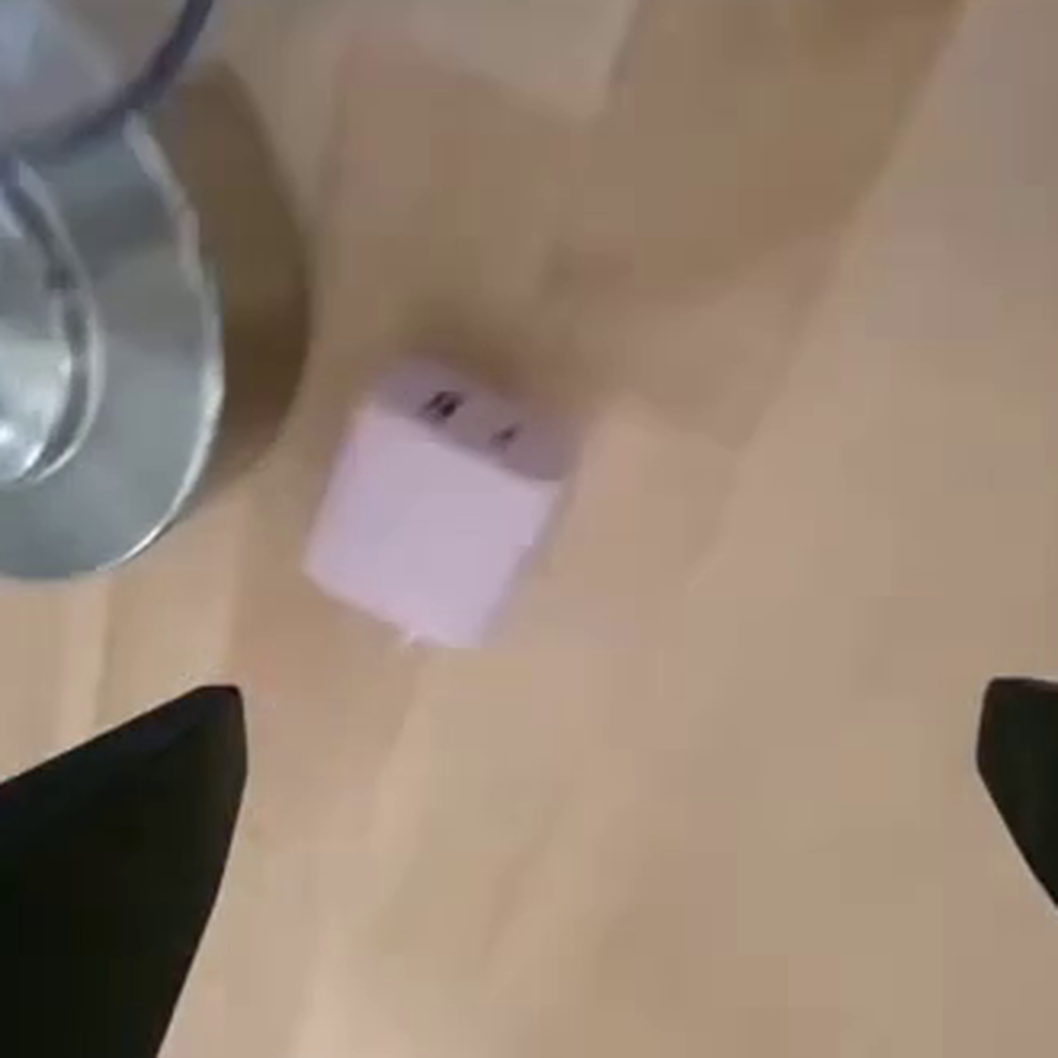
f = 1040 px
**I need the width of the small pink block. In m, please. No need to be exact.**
0.04 m

